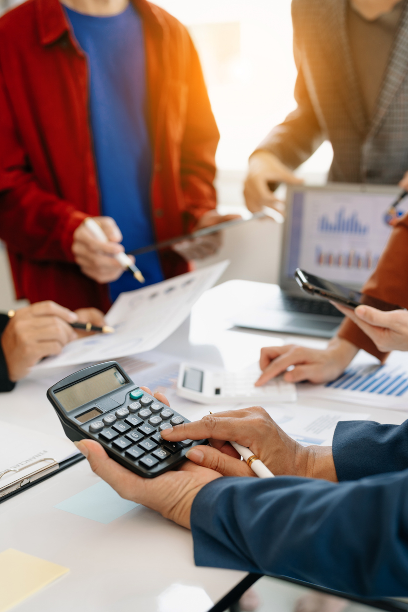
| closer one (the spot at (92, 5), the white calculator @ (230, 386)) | The white calculator @ (230, 386). |
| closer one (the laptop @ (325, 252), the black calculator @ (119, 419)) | The black calculator. |
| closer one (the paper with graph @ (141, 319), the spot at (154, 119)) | The paper with graph @ (141, 319). |
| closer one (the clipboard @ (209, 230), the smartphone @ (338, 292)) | The smartphone. |
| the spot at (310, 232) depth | 138 cm. |
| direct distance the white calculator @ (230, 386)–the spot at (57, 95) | 62 cm. |
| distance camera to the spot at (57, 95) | 123 cm. |
